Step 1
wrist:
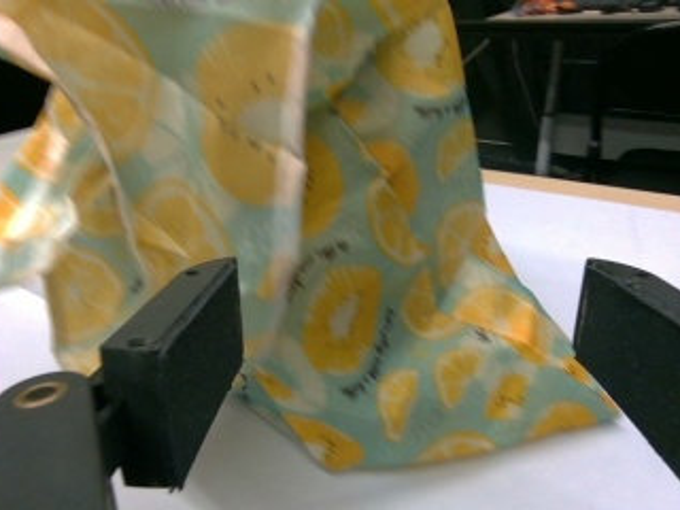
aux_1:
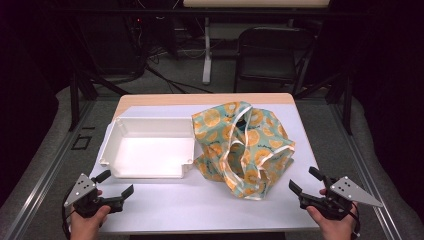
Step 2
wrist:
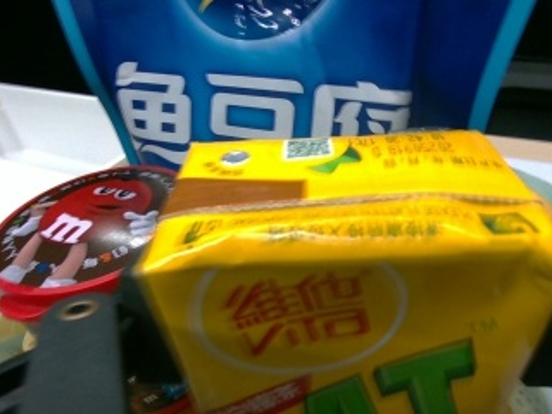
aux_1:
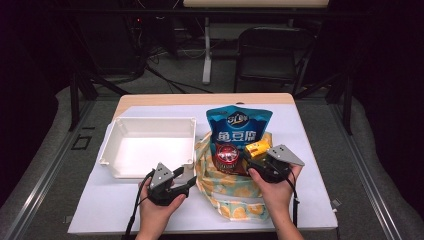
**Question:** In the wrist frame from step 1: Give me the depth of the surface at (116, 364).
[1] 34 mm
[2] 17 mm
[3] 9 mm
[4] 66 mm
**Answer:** [4]

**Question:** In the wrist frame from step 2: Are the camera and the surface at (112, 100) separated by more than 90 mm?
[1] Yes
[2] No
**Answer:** [1]

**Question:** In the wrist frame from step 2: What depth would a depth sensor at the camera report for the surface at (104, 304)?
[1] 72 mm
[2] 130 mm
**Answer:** [1]

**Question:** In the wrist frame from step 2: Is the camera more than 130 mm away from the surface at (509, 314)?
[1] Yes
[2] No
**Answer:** [2]

